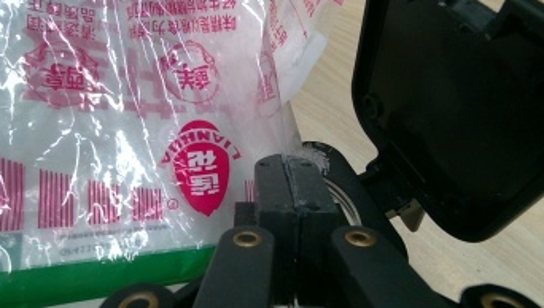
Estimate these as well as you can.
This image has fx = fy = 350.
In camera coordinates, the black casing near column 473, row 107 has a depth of 8.9 centimetres.
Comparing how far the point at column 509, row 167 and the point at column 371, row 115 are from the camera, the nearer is the point at column 509, row 167.
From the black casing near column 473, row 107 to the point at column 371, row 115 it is 4.8 centimetres.
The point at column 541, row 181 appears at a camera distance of 7.8 centimetres.
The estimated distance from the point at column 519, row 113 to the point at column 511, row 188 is 2.0 centimetres.
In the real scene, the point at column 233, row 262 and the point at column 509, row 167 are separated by 6.9 centimetres, point to point.
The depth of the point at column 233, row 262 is 6.4 centimetres.
